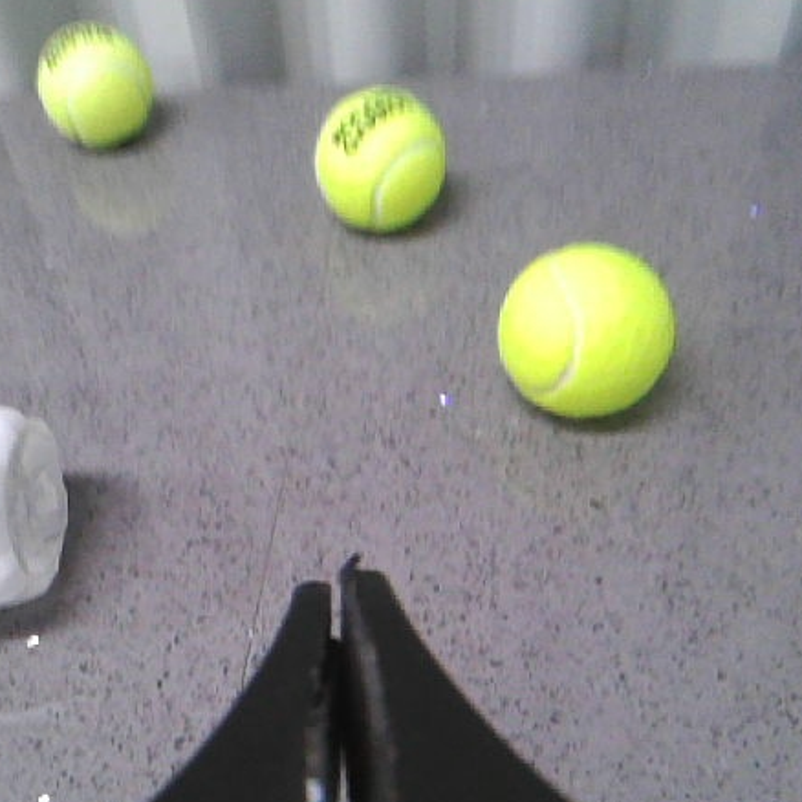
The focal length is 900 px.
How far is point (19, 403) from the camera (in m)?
0.41
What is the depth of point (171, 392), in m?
0.41
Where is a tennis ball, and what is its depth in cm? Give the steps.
Pixel: (585, 319)
Endpoints: (498, 330), (674, 330)
Size in pixels = 674 − 498 = 176 px
Physical size ≈ 6.5 cm
Distance = focal length × physical size ÷ size in pixels = 900 × 6.5 ÷ 176 = 33.2 cm
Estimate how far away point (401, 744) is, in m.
0.08
